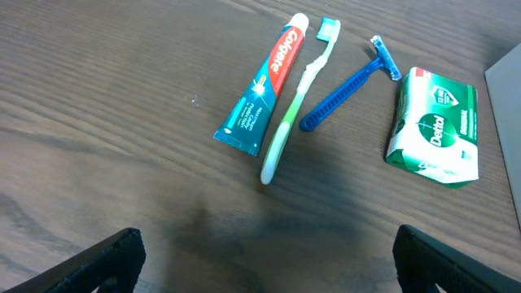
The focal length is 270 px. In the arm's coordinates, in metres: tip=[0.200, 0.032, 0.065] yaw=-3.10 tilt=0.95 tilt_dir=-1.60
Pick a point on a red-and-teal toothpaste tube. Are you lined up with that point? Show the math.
Red-and-teal toothpaste tube: pixel (241, 131)
Going straight down, the gripper lands at: (246, 259)
Error right in the picture ≈ -0.007 m
Error up in the picture ≈ 0.086 m
Picture right, in the arm's axes = (cos(yaw), sin(yaw)) = (cos(-3.10), sin(-3.10)) = (-0.999, -0.042)
Picture up, in the arm's axes = (-sin(yaw), cos(yaw)) = (0.042, -0.999)
Move = error right × picture right + error up × picture up = -0.007 × (-0.999, -0.042) + 0.086 × (0.042, -0.999) = (0.011, -0.086) m
Goal = tip + move = (0.200, 0.032) + (0.011, -0.086) = (0.211, -0.054) m
Distance to move = √(0.011² + (-0.086)²) = 0.087 m
Lined up (within 0.02 m)? 0.087 ≥ 0.02, so no
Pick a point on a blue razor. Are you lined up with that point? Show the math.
Blue razor: pixel (384, 61)
Going straight down, the gripper lands at: (246, 259)
Error right in the picture ≈ 0.117 m
Error up in the picture ≈ 0.165 m
Picture right, in the arm's axes = (cos(yaw), sin(yaw)) = (cos(-3.10), sin(-3.10)) = (-0.999, -0.042)
Picture up, in the arm's axes = (-sin(yaw), cos(yaw)) = (0.042, -0.999)
Move = error right × picture right + error up × picture up = 0.117 × (-0.999, -0.042) + 0.165 × (0.042, -0.999) = (-0.110, -0.170) m
Goal = tip + move = (0.200, 0.032) + (-0.110, -0.170) = (0.090, -0.138) m
Distance to move = √((-0.110)² + (-0.170)²) = 0.202 m
Lined up (within 0.02 m)? 0.202 ≥ 0.02, so no
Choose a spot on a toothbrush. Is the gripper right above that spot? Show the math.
Toothbrush: pixel (330, 28)
Going straight down, the gripper lands at: (246, 259)
Error right in the picture ≈ 0.074 m
Error up in the picture ≈ 0.208 m
Picture right, in the arm's axes = (cos(yaw), sin(yaw)) = (cos(-3.10), sin(-3.10)) = (-0.999, -0.042)
Picture up, in the arm's axes = (-sin(yaw), cos(yaw)) = (0.042, -0.999)
Move = error right × picture right + error up × picture up = 0.074 × (-0.999, -0.042) + 0.208 × (0.042, -0.999) = (-0.065, -0.211) m
Goal = tip + move = (0.200, 0.032) + (-0.065, -0.211) = (0.135, -0.179) m
Distance to move = √((-0.065)² + (-0.211)²) = 0.221 m
Lined up (within 0.02 m)? 0.221 ≥ 0.02, so no
